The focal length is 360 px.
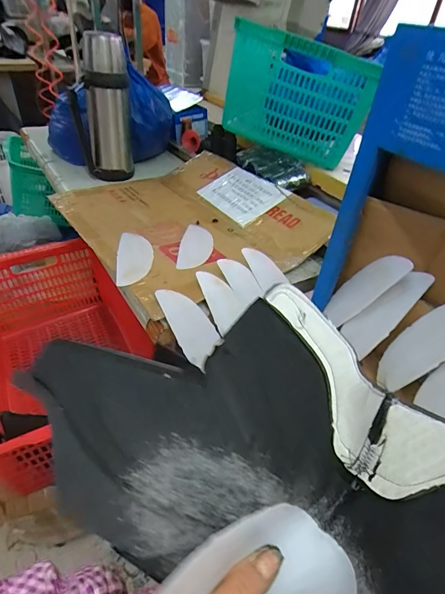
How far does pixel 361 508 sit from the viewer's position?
23.9cm

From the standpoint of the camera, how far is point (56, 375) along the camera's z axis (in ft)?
0.695

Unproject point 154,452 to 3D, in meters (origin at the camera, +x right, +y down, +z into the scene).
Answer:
(-0.041, 0.092, 0.211)

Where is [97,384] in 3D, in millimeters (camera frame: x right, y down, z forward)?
(-77, 54, 219)

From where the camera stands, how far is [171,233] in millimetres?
770

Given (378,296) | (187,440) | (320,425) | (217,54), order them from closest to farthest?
(187,440) < (320,425) < (378,296) < (217,54)

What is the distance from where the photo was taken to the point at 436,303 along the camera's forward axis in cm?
53.0

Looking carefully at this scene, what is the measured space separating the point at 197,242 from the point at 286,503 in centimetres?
56.4

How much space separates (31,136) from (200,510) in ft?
4.498

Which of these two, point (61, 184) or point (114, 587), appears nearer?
point (114, 587)

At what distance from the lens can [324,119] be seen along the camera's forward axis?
901mm

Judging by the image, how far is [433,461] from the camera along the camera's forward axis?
0.229m

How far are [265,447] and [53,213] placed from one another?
1.570 m

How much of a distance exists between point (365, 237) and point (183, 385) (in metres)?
0.450

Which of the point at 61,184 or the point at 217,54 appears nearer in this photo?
the point at 61,184

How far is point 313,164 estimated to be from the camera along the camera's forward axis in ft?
3.191

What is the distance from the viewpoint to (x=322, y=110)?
0.890 metres

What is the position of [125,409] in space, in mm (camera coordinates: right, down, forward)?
(-60, 70, 220)

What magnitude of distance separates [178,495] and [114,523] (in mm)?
36

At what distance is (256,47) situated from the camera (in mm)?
848

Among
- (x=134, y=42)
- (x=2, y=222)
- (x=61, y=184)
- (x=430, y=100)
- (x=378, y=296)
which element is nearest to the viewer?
(x=430, y=100)

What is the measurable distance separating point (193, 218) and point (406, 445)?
0.688 metres

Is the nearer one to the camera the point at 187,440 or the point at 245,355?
the point at 187,440
